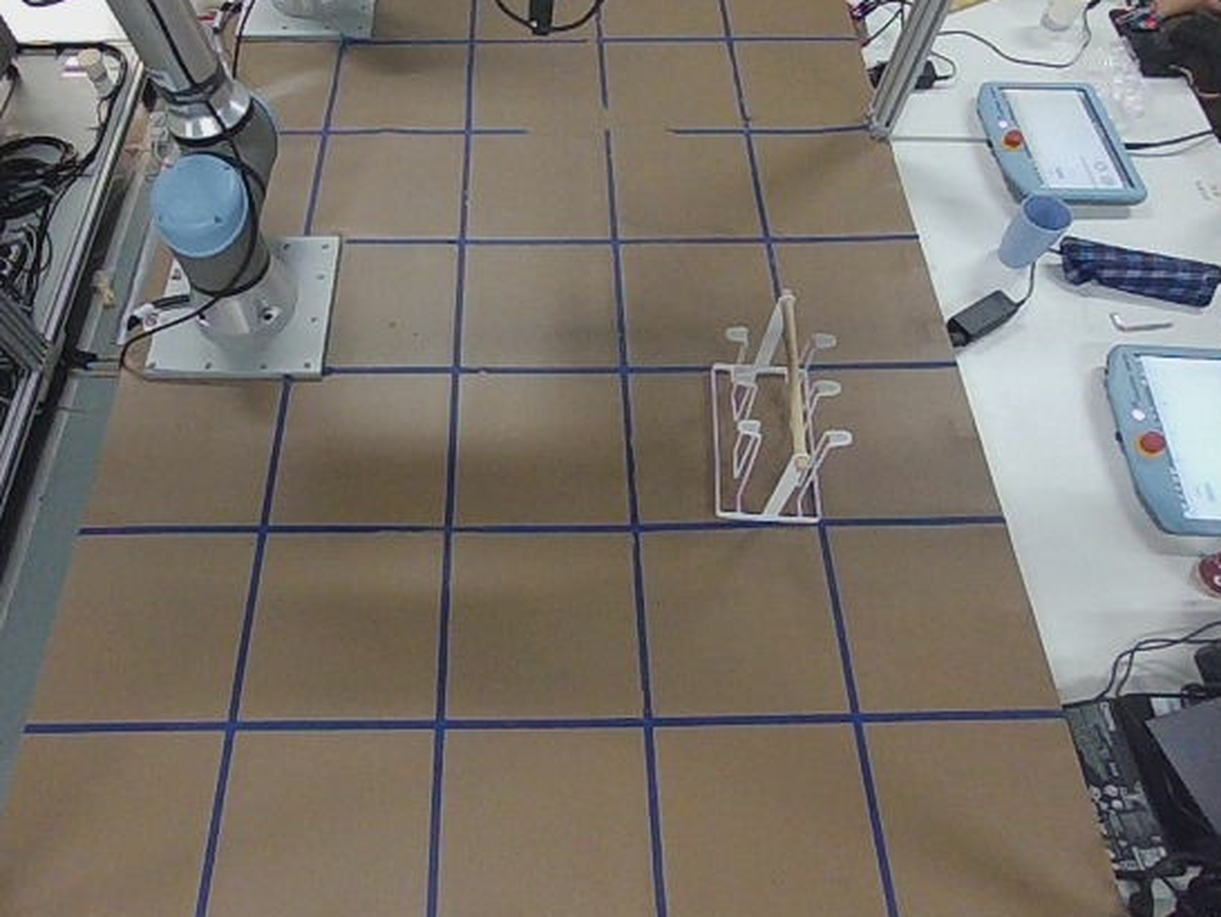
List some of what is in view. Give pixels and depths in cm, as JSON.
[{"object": "white cup rack", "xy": [770, 450], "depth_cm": 111.0}, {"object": "black laptop", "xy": [1168, 777], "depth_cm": 90.4}, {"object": "blue cup on desk", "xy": [1043, 218], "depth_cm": 131.2}, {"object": "blue plaid pouch", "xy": [1123, 271], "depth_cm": 131.0}]
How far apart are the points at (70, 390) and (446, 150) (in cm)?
131.7
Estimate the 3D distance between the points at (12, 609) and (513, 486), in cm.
140.3
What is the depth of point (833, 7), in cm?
157.9
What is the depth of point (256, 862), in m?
0.878
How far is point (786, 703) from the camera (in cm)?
95.0
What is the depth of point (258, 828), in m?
0.892
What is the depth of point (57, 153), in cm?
230.0
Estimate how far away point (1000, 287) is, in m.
1.331
